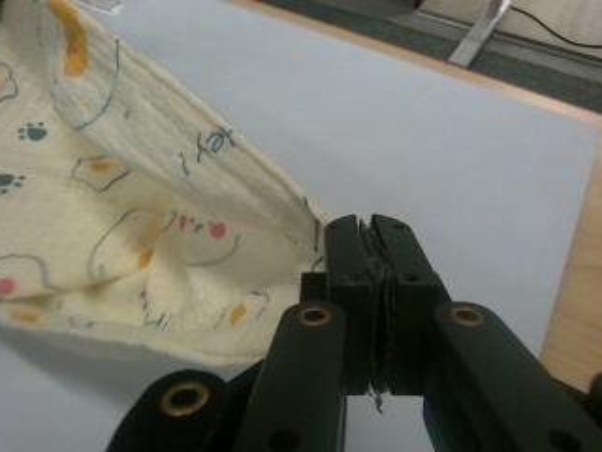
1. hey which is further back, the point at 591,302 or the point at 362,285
the point at 591,302
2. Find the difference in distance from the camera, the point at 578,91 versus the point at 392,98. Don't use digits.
ninety-six centimetres
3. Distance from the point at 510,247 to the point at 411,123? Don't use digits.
twelve centimetres
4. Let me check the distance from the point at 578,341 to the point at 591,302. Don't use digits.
three centimetres
